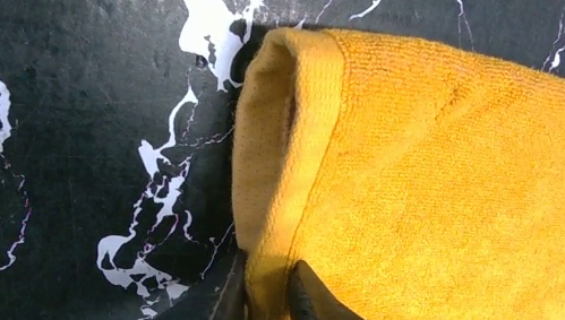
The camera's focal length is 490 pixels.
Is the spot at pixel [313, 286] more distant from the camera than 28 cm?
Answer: No
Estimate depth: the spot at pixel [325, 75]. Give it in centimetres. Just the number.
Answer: 12.2
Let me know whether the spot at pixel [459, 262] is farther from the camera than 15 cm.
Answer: Yes
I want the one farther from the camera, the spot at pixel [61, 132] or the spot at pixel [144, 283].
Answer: spot at pixel [144, 283]
